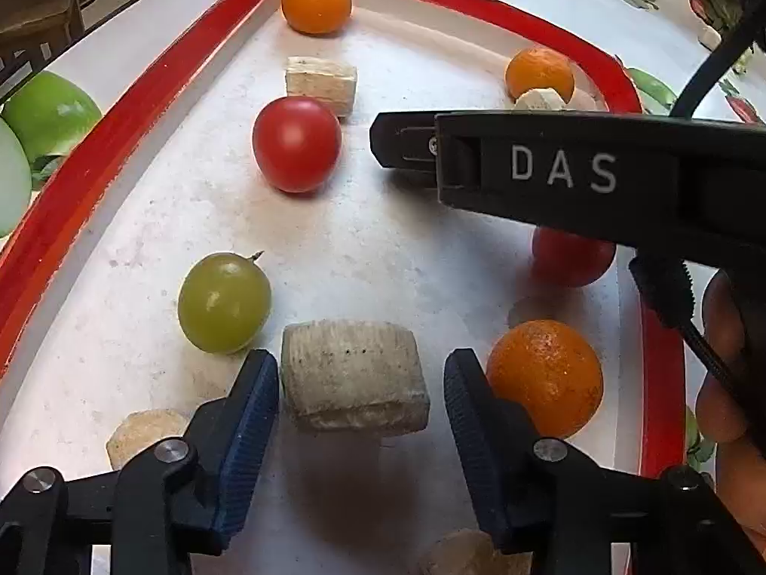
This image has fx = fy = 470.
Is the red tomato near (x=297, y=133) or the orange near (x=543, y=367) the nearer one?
The orange.
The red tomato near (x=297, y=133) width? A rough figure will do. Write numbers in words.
Three centimetres.
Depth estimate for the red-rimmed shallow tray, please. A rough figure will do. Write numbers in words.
Thirteen centimetres.
